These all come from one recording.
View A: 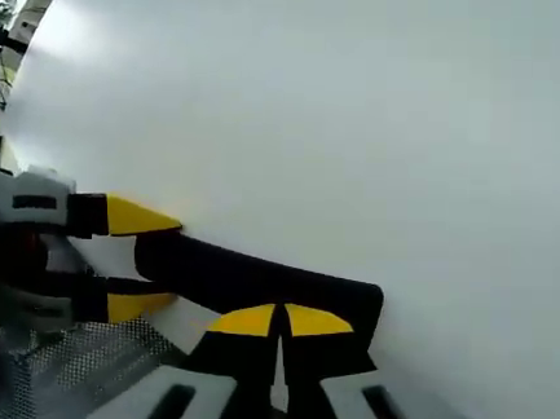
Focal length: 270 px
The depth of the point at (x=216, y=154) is 0.158 m.
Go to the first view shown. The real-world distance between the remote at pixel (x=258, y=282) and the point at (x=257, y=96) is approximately 0.105 m.
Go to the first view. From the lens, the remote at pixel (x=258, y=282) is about 0.139 m away.
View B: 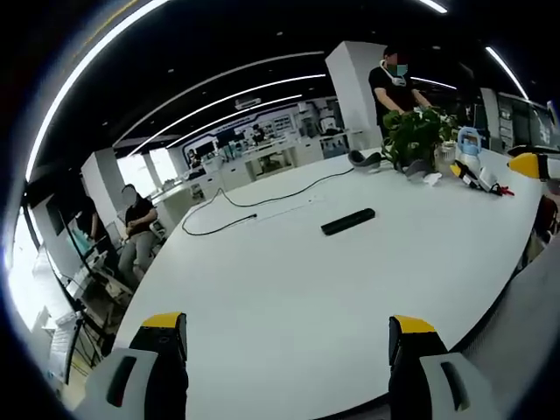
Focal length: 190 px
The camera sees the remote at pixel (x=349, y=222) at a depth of 0.447 m.
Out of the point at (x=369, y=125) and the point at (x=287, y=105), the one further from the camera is the point at (x=287, y=105).
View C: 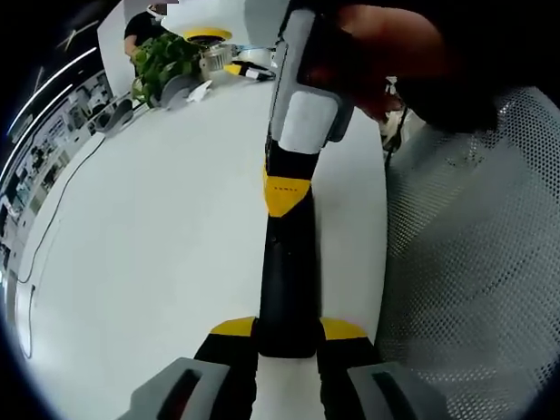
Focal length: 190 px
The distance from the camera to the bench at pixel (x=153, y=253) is 0.148 m.
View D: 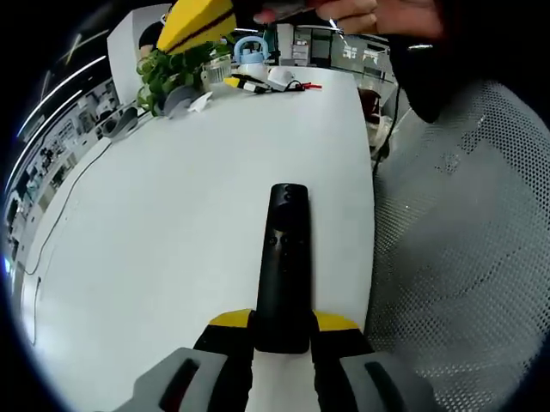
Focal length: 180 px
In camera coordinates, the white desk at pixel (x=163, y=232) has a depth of 0.158 m.
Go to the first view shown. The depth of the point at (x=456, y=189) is 0.115 m.
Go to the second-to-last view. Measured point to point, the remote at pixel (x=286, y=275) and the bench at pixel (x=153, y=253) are 0.126 m apart.
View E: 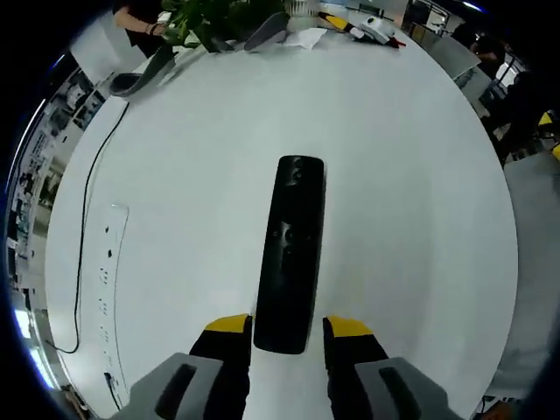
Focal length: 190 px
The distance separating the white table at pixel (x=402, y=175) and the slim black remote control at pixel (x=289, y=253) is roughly 0.133 m.
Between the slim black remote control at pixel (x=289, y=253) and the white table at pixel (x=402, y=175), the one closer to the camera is the slim black remote control.
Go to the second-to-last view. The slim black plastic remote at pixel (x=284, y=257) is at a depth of 0.120 m.
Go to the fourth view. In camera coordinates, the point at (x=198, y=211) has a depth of 0.172 m.
